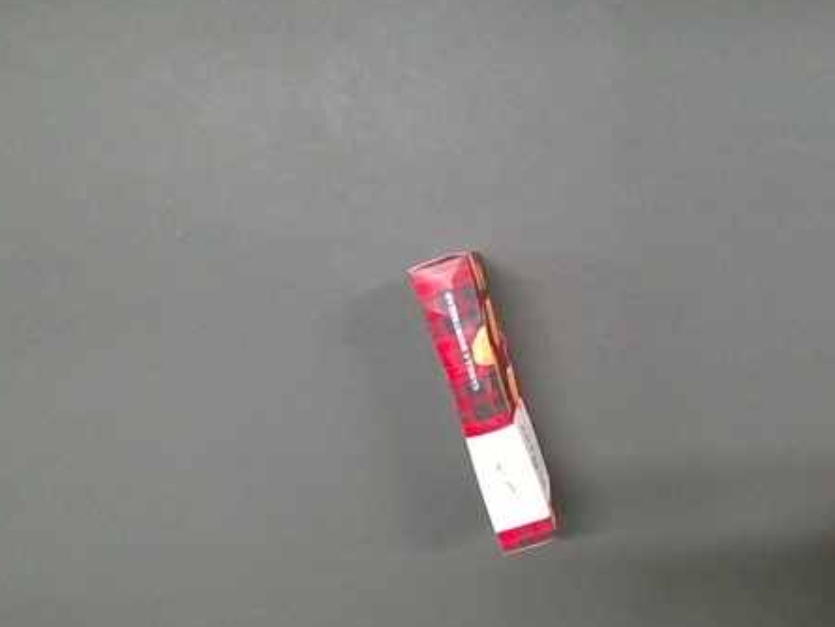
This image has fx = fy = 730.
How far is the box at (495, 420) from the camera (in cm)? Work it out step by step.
Actual size ≈ 21.0 cm
Opposite edges: (442, 257), (536, 544)
Size in the image = sqrt((536 - 442)^2 + (544 - 257)^2) = 302 px
Depth = focal length * actual size / size in the image = 730 * 21.0 / 302 = 50.8 cm
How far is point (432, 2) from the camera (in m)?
0.541
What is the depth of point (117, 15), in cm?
54.8
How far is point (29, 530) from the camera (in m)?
0.637
